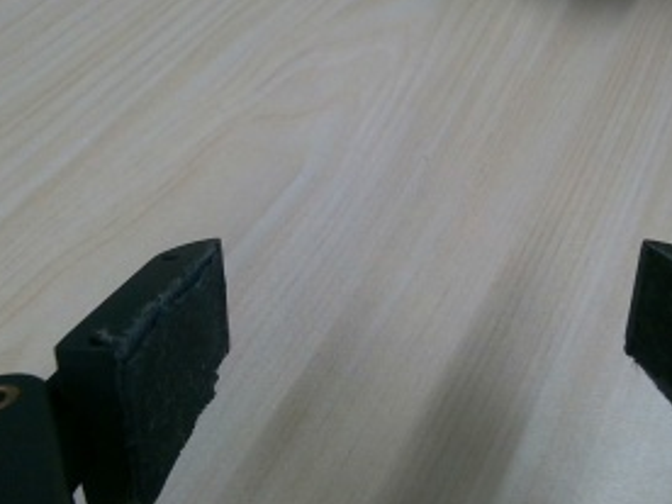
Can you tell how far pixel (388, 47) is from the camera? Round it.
About 19 centimeters

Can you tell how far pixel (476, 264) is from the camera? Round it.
About 14 centimeters

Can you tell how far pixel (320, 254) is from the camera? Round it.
About 15 centimeters

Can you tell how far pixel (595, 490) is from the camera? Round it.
About 12 centimeters

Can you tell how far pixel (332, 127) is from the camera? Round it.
About 17 centimeters

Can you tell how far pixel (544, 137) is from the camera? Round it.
About 17 centimeters

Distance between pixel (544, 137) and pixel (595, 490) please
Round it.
About 10 centimeters

